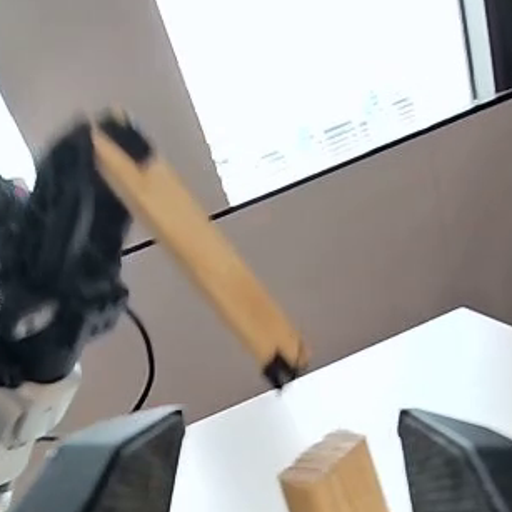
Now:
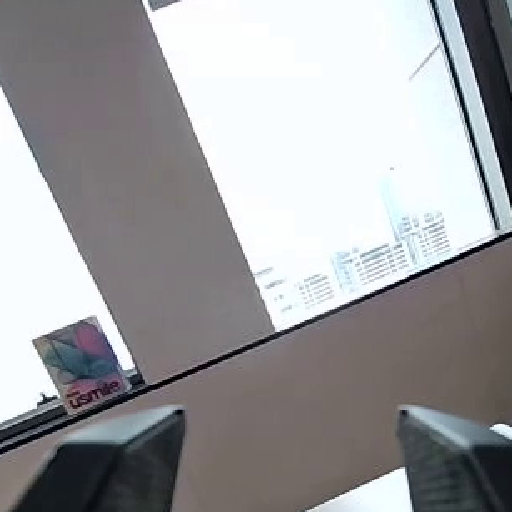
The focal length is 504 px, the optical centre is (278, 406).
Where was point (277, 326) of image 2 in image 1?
[232, 200]
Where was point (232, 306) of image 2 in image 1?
[182, 172]
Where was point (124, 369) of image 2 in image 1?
hidden
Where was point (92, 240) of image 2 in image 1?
[13, 80]
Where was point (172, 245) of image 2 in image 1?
[110, 92]
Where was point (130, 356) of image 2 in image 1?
hidden
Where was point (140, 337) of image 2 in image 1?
hidden
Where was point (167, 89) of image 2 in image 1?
out of view
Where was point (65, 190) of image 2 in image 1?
out of view
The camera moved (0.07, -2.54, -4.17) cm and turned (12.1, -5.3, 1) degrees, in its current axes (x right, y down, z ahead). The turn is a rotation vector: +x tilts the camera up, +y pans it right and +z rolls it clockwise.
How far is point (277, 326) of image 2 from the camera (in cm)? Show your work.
In image 1: (232, 200)
Lens distortion: small
With the camera's turn undone = (232, 200) rotated by (-12.1, 5.3, -1) degrees = (278, 317)
Disparity in y = 317 - 326 = -9 px, too small to triangulate
Depth: about 188.4 cm
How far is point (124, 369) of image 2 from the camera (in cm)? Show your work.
In image 1: hidden, so can't triangulate
Depth: about 184.8 cm
